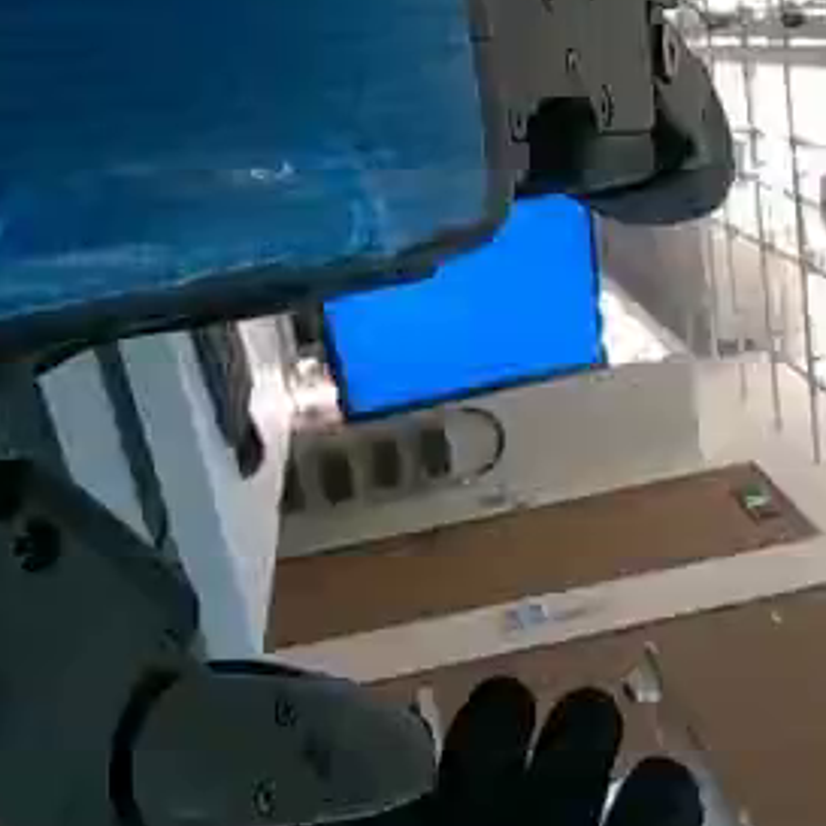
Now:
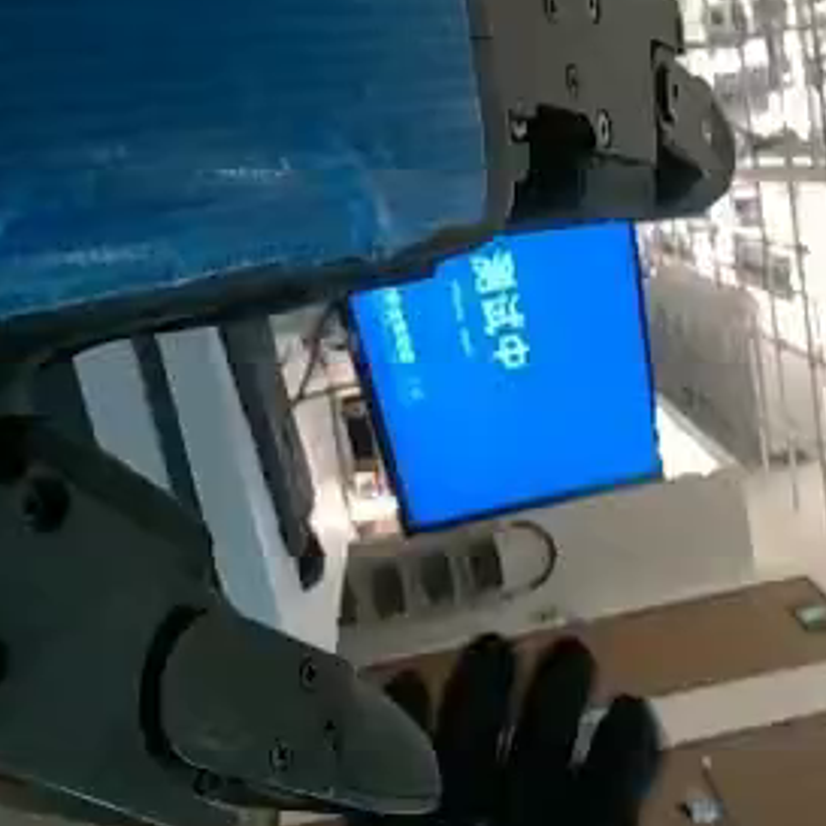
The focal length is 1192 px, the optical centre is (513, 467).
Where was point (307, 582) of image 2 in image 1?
[246, 471]
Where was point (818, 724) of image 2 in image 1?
[759, 608]
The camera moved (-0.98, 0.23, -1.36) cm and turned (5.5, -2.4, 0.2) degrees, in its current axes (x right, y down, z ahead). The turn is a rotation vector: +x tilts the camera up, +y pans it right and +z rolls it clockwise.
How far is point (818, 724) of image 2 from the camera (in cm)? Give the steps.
Match in image 1: (759, 608)
Lens distortion: small
With the camera's turn undone = (759, 608) rotated by (-5.5, 2.4, -0.2) degrees = (817, 727)
Shift in y = 727 - 724 = 3 px, too small to triangulate
Depth ≈ 383.4 cm
